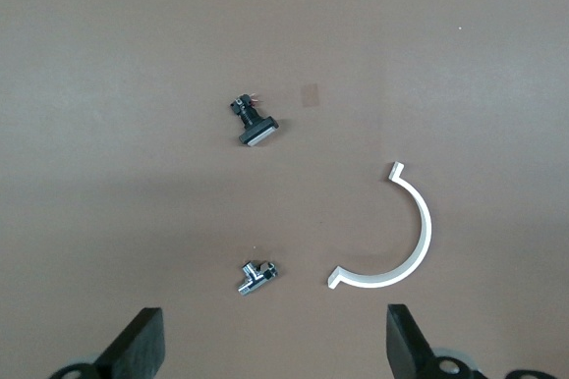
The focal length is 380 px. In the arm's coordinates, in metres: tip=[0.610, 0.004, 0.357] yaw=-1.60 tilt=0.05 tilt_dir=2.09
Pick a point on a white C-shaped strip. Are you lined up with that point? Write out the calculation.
White C-shaped strip: pixel (379, 280)
Going straight down, the gripper lands at: (305, 186)
Offset right in the image ≈ 0.102 m
Offset up in the image ≈ -0.131 m
Image right, in the arm's axes = (cos(yaw), sin(yaw)) = (cos(-1.60), sin(-1.60)) = (-0.029, -1.000)
Image up, in the arm's axes = (-sin(yaw), cos(yaw)) = (1.000, -0.029)
Move = offset right × image right + offset up × image up = 0.102 × (-0.029, -1.000) + (-0.131) × (1.000, -0.029) = (-0.134, -0.098) m
Target = tip + move = (0.610, 0.004) + (-0.134, -0.098) = (0.476, -0.094) m
Distance to move = √((-0.134)² + (-0.098)²) = 0.166 m
Lined up (within 0.02 m)? 0.166 ≥ 0.02, so no
